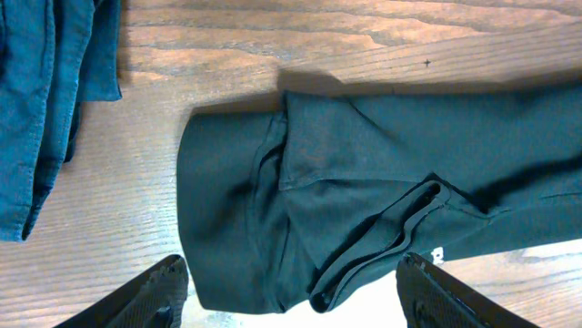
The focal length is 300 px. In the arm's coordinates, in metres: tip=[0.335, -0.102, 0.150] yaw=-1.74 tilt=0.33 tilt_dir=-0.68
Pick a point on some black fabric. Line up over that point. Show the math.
Black fabric: pixel (336, 183)
Going straight down, the gripper lands at: (261, 175)
Gap right in the picture ≈ 0.062 m
Gap up in the picture ≈ -0.009 m
Picture right, in the arm's axes = (cos(yaw), sin(yaw)) = (cos(-1.74), sin(-1.74)) = (-0.168, -0.986)
Picture up, in the arm's axes = (-sin(yaw), cos(yaw)) = (0.986, -0.168)
Move = gap right × picture right + gap up × picture up = 0.062 × (-0.168, -0.986) + (-0.009) × (0.986, -0.168) = (-0.019, -0.060) m
New position = tip + move = (0.335, -0.102) + (-0.019, -0.060) = (0.316, -0.162) m
Length of the move = √((-0.019)² + (-0.060)²) = 0.063 m
Lined up before the move (within 0.02 m)? 0.063 ≥ 0.02, so no
